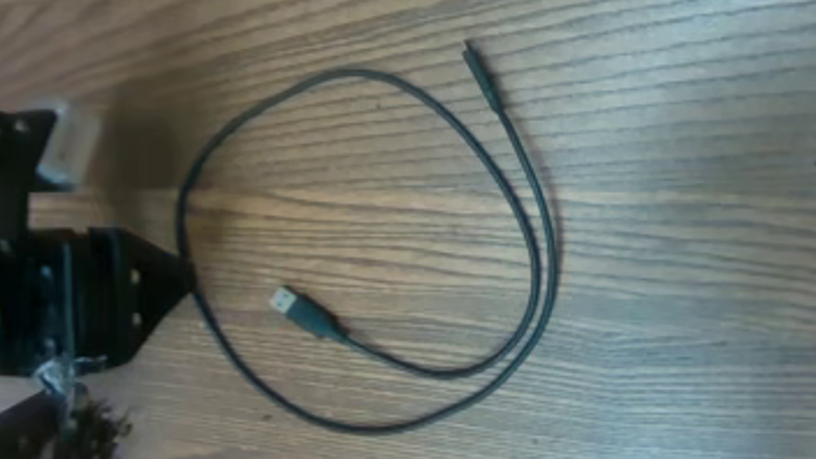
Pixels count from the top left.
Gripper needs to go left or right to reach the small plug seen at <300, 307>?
Should be left.
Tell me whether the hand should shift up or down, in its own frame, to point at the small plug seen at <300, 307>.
Go down.
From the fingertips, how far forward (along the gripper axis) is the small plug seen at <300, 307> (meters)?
Roughly 0.282 meters.
